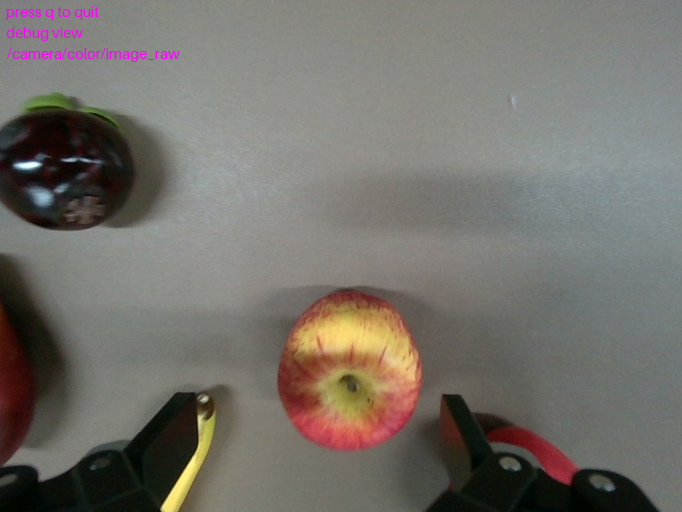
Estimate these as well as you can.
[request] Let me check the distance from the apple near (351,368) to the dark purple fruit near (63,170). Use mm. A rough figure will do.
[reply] 157 mm
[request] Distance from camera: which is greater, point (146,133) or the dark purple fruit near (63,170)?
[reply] Point (146,133)
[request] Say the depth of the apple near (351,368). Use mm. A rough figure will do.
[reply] 183 mm
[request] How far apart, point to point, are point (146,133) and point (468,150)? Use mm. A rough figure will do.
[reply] 179 mm
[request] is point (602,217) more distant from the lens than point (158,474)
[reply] Yes
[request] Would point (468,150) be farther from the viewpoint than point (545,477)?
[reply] Yes
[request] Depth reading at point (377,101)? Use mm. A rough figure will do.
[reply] 225 mm
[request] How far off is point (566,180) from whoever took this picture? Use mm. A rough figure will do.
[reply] 232 mm
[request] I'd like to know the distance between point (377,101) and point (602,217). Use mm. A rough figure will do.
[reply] 144 mm
